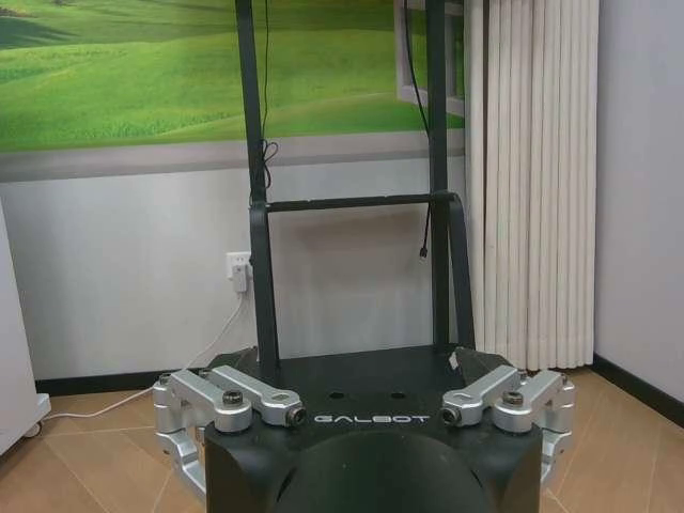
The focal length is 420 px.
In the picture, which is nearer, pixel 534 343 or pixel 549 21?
pixel 549 21

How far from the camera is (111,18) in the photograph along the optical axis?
1.180 meters

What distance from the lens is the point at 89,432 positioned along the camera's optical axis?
1.137m

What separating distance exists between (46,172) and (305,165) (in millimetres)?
769

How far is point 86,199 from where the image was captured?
49.52 inches

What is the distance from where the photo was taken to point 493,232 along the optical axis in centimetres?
121.2

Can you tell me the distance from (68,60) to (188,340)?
0.897m

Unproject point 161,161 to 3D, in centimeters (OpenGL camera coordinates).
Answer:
(-52.5, 29.3, -125.6)

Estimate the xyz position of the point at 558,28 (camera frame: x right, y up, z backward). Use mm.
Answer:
(606, 630, -1132)

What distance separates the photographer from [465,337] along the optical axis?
3.587ft

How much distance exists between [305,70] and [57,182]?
2.669 feet

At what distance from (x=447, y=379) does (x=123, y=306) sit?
101.2 cm

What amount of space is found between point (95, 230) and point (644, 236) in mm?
1564

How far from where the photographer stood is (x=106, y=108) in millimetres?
1218

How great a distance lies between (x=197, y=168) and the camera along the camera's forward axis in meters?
1.266

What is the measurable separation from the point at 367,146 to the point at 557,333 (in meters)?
0.820

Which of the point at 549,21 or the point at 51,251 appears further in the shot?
the point at 51,251

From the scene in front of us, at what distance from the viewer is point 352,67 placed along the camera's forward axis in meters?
1.248

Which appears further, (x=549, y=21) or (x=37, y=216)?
(x=37, y=216)

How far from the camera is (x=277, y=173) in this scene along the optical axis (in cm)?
128.7

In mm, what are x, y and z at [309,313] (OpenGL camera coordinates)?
(-88, -178, -1367)
